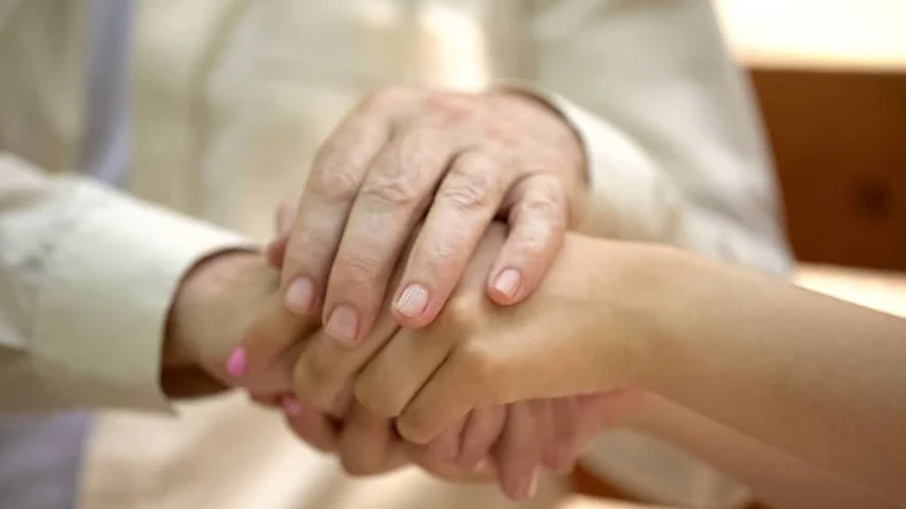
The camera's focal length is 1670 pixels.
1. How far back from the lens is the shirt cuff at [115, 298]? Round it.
69 cm
